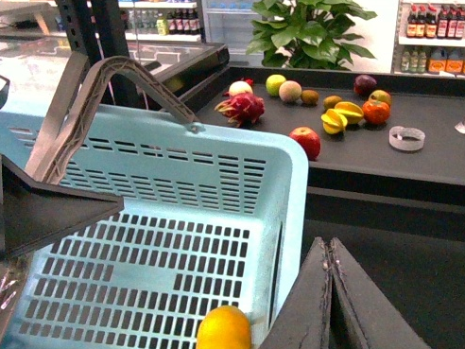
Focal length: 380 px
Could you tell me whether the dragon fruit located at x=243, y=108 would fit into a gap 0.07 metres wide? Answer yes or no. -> no
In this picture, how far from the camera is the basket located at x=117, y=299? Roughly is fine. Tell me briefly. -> Depth: 0.49 metres.
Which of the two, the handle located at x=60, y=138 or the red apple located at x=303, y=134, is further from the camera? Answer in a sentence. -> The red apple is farther.
